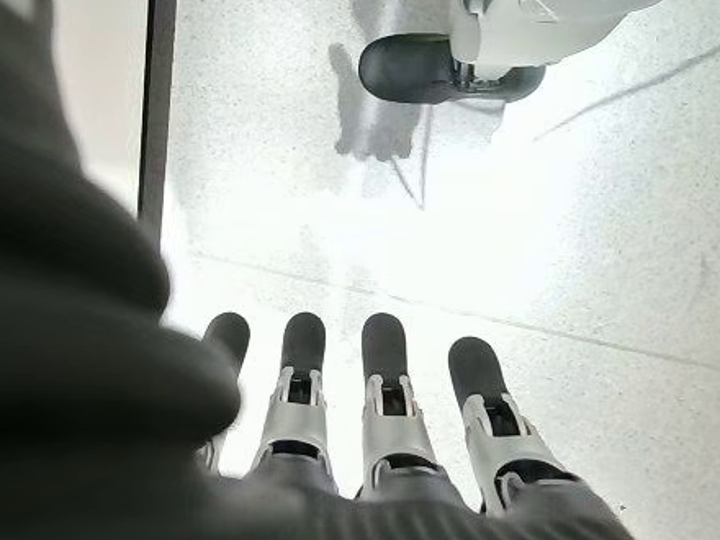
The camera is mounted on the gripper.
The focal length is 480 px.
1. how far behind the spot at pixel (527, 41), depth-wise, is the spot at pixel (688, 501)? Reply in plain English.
By about 281 mm.
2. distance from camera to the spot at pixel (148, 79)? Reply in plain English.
About 510 mm from the camera.
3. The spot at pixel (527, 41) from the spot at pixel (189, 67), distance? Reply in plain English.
My estimate is 417 mm.
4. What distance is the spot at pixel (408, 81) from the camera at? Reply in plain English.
About 548 mm.
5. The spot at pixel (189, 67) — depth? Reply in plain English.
It's 595 mm away.
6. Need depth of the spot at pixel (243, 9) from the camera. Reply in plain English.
I'd estimate 582 mm.
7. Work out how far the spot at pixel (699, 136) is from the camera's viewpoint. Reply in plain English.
565 mm from the camera.
